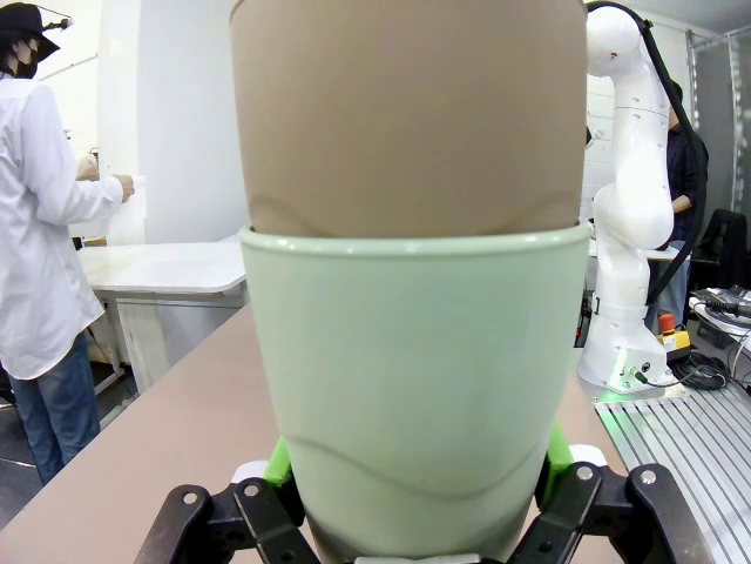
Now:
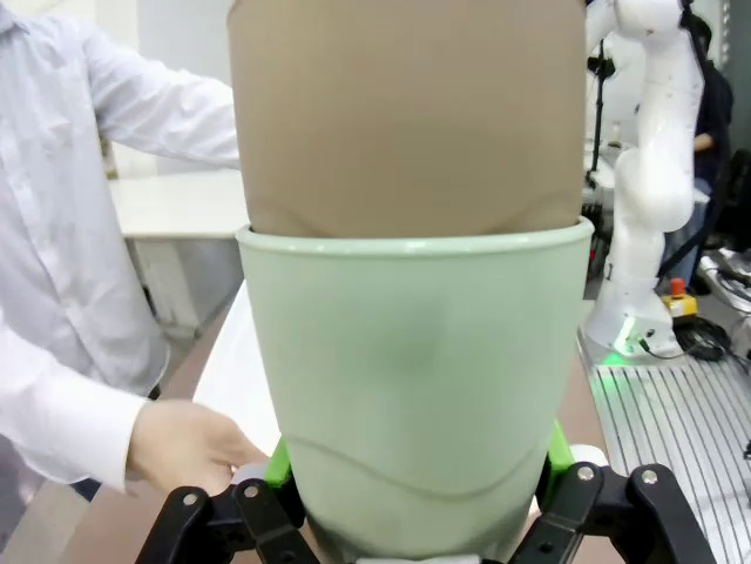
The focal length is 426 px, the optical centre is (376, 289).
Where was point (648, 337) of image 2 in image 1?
[644, 371]
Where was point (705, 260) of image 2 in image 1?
[693, 299]
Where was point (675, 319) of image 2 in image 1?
[669, 353]
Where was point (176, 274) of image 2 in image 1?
[157, 347]
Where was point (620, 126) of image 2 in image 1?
hidden
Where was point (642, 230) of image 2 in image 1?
[626, 256]
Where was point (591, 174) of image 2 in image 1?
hidden
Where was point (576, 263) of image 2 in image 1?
on the gripper
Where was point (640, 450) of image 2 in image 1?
hidden
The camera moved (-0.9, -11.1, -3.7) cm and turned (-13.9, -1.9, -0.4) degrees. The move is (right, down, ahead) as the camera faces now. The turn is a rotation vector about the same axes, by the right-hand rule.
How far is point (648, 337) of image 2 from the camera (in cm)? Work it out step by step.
Same point in image 1: (644, 371)
Lens distortion: too large to triangulate
Estimated depth: about 77.0 cm
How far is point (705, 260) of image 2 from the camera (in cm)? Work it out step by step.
Same point in image 1: (693, 299)
Lens distortion: too large to triangulate
Estimated depth: about 94.3 cm
